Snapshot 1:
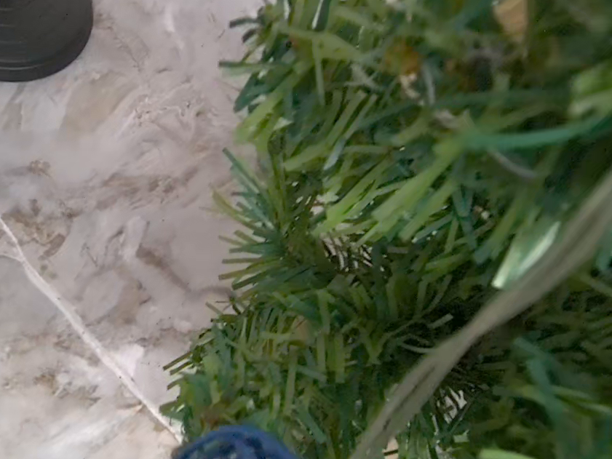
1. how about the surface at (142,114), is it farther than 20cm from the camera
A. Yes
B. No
A
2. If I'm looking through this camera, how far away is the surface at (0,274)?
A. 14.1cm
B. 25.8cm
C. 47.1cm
B
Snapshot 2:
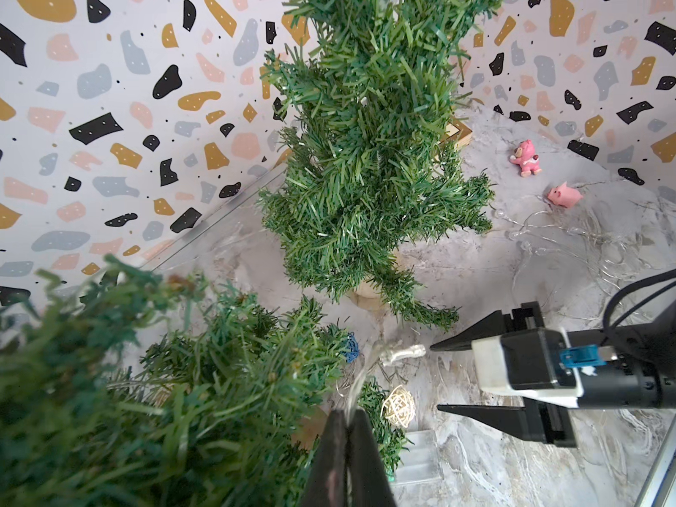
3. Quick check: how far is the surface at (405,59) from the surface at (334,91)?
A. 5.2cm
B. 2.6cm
A
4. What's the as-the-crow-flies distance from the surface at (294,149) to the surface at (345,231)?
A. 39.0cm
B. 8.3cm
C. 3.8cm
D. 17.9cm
B
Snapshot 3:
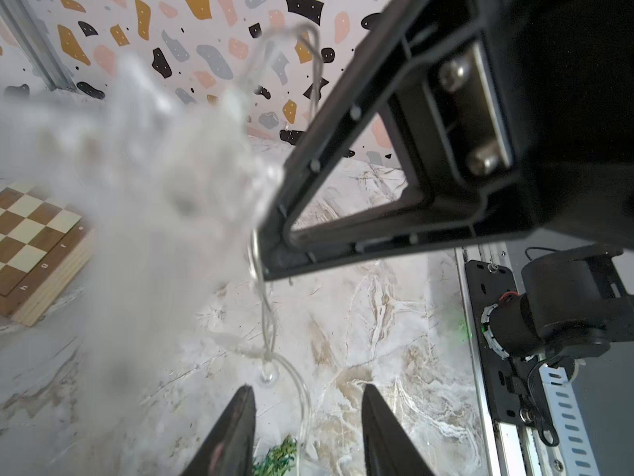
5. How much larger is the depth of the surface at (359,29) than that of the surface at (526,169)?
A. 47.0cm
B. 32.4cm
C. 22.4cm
B
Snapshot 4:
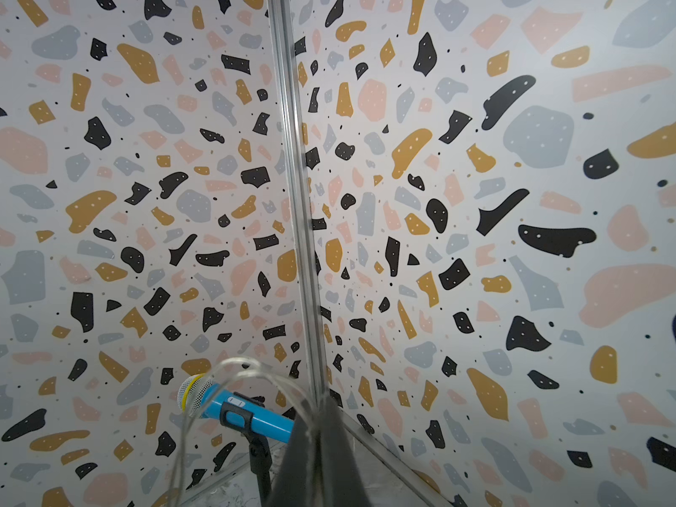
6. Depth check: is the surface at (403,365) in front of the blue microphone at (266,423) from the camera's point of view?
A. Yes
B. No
B
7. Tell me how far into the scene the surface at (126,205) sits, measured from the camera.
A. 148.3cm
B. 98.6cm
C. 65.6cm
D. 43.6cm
D
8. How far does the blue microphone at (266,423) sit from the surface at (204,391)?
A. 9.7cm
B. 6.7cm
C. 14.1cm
A
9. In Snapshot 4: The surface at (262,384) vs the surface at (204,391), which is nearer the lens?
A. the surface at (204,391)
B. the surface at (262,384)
A
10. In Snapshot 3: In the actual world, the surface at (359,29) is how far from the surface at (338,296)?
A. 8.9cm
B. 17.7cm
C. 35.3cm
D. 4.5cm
C
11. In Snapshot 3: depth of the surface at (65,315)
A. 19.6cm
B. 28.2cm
B
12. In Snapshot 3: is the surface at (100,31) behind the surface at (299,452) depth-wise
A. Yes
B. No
A
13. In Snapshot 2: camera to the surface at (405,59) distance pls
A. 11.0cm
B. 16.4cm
B
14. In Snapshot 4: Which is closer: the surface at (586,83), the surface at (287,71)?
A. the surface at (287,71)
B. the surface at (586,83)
B
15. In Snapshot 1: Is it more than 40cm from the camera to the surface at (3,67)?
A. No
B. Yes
A
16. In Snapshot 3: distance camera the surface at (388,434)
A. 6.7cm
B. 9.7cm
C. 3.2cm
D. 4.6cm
A
